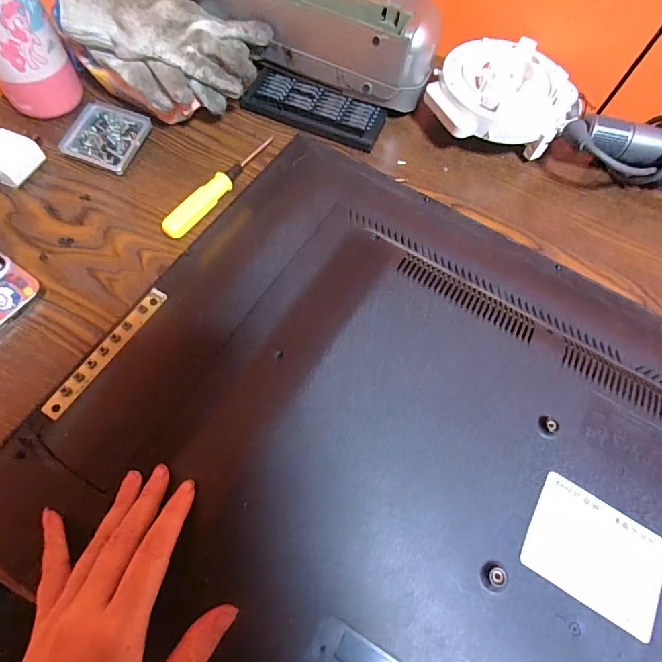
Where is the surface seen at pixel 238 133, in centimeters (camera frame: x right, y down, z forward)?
(-10.2, -21.7, 44.9)

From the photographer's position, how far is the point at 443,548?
238mm

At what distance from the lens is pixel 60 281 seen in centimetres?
35.8

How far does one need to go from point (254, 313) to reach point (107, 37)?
0.311m

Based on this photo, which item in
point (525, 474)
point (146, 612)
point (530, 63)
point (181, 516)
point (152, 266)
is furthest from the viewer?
point (530, 63)

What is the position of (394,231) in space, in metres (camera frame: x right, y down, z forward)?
(0.055, -0.085, 0.354)

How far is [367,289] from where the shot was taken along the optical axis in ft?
1.001

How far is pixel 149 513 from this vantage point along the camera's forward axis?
0.234m

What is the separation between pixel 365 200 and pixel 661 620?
0.350 metres

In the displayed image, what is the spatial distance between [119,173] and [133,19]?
0.447 feet

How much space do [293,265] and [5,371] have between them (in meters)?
0.242

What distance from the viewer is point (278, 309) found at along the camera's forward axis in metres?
0.316

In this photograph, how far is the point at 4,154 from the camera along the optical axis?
15.00 inches

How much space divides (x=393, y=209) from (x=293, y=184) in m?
0.096

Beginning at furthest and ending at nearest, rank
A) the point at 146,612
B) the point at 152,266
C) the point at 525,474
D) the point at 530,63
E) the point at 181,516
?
1. the point at 530,63
2. the point at 152,266
3. the point at 525,474
4. the point at 181,516
5. the point at 146,612

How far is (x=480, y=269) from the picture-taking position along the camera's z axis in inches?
13.72

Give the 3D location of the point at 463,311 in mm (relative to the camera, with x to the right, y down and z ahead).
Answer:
(97, -14, 301)

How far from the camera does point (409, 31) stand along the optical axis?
15.45 inches

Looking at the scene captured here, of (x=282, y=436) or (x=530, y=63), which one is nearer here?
(x=282, y=436)

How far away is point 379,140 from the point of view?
0.465 m

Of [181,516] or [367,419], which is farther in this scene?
[367,419]

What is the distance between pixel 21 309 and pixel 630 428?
1.547 feet

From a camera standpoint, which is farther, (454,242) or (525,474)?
(454,242)
